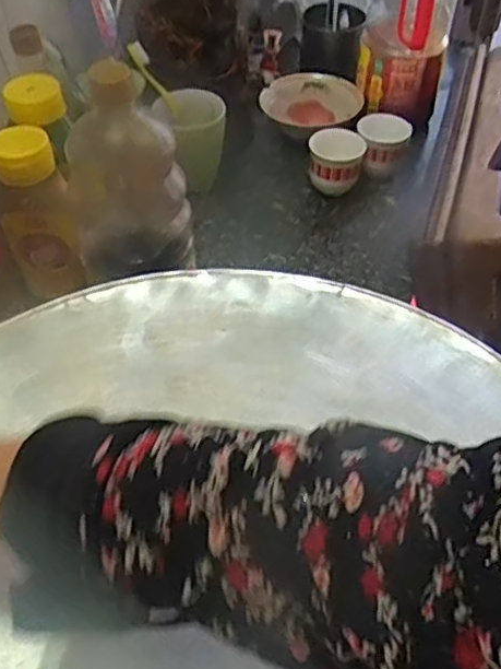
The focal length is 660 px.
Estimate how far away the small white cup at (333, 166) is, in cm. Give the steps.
Edges: (337, 128), (337, 197)
Real size: about 9.3 cm
Size in the image = 197 - 128 = 69 px
Depth = focal length * real size / size in the image = 660 * 9.3 / 69 = 89.0 cm
